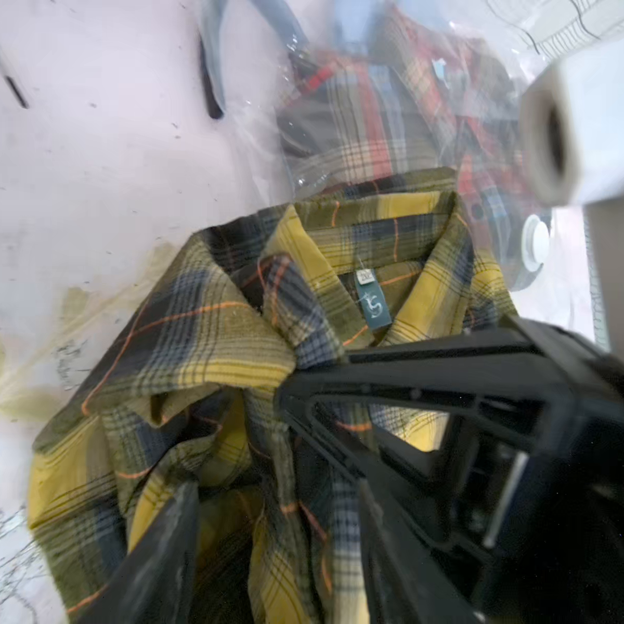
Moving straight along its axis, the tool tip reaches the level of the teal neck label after 0.129 meters.
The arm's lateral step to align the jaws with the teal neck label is 0.059 meters right.
